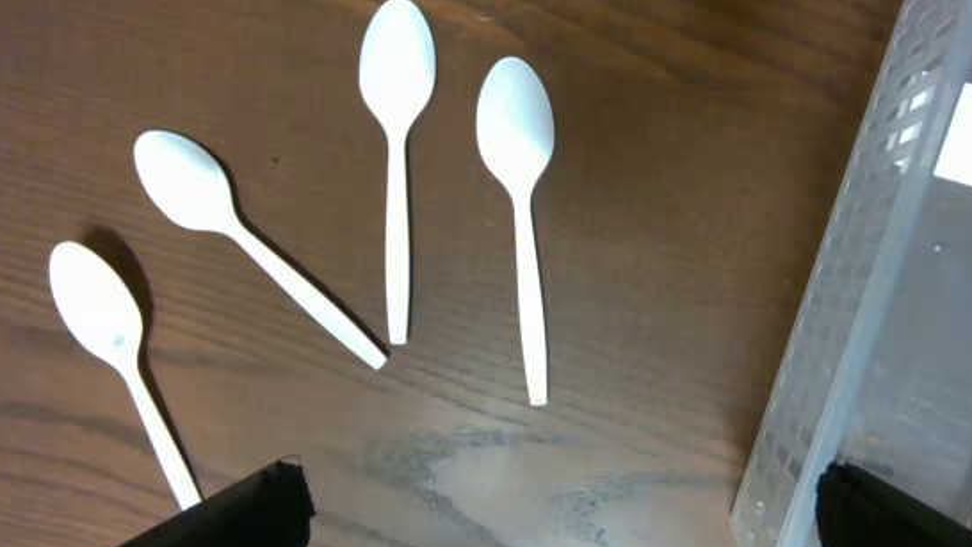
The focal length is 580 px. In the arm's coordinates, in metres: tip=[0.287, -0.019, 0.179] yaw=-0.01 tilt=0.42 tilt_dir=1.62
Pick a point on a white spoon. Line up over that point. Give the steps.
White spoon: at (399, 57)
Spot straight below the gripper: (566, 346)
Gap right in the image ≈ -0.080 m
Gap up in the image ≈ 0.139 m
Image right, in the arm's axes = (cos(yaw), sin(yaw)) = (cos(-0.01), sin(-0.01)) = (1.000, -0.010)
Image up, in the arm's axes = (-sin(yaw), cos(yaw)) = (0.010, 1.000)
Move = gap right × image right + gap up × image up = -0.080 × (1.000, -0.010) + 0.139 × (0.010, 1.000) = (-0.079, 0.140) m
Target = tip + move = (0.287, -0.019) + (-0.079, 0.140) = (0.208, 0.121) m
Distance to move = √((-0.079)² + 0.140²) = 0.161 m
Already lined up (within 0.02 m)? 0.161 ≥ 0.02, so no
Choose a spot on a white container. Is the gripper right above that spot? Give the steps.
White container: at (949, 376)
Spot straight below the gripper: (566, 346)
Gap right in the image ≈ 0.186 m
Gap up in the image ≈ -0.012 m
Image right, in the arm's axes = (cos(yaw), sin(yaw)) = (cos(-0.01), sin(-0.01)) = (1.000, -0.010)
Image up, in the arm's axes = (-sin(yaw), cos(yaw)) = (0.010, 1.000)
Move = gap right × image right + gap up × image up = 0.186 × (1.000, -0.010) + (-0.012) × (0.010, 1.000) = (0.186, -0.014) m
Target = tip + move = (0.287, -0.019) + (0.186, -0.014) = (0.473, -0.033) m
Distance to move = √(0.186² + (-0.014)²) = 0.187 m
Lined up (within 0.02 m)? 0.187 ≥ 0.02, so no
